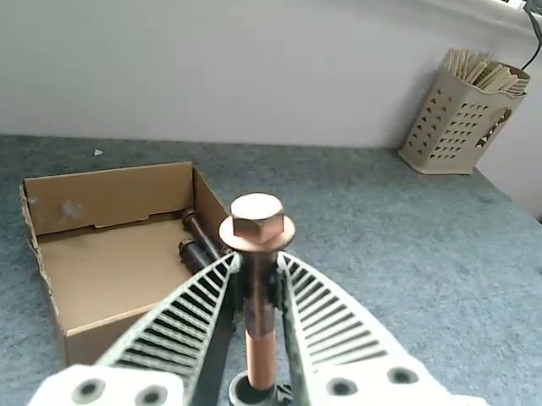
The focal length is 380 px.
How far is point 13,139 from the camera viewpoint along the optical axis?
0.423 metres

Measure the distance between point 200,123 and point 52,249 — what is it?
0.830 ft

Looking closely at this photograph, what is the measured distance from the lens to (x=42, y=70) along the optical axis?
0.403 meters

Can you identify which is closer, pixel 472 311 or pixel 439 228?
pixel 472 311

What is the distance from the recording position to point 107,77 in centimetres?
43.2

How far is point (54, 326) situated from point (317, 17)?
0.433 metres

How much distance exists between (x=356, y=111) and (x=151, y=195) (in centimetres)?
36.6

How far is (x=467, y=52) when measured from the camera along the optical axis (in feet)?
1.942

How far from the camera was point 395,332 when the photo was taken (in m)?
0.366

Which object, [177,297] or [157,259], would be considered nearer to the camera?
[177,297]

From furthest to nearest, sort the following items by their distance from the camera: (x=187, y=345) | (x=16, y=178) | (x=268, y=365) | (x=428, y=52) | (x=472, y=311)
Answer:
(x=428, y=52)
(x=472, y=311)
(x=16, y=178)
(x=268, y=365)
(x=187, y=345)

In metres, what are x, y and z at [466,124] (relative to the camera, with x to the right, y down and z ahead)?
(0.306, -0.124, 0.602)

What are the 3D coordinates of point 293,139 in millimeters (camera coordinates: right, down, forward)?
(34, -99, 590)

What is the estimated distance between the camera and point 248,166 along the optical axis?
516mm

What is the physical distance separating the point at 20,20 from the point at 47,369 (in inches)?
12.68

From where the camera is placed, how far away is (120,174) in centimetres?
35.0

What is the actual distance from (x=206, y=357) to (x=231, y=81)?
44.7 centimetres

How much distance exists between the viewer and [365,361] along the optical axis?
0.080m

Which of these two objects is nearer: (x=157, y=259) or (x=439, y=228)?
(x=157, y=259)

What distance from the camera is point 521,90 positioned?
0.591 metres

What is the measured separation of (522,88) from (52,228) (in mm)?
662

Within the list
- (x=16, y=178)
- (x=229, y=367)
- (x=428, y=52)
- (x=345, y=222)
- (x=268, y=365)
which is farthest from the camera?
(x=428, y=52)

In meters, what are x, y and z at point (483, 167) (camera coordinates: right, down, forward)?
(0.450, -0.077, 0.812)
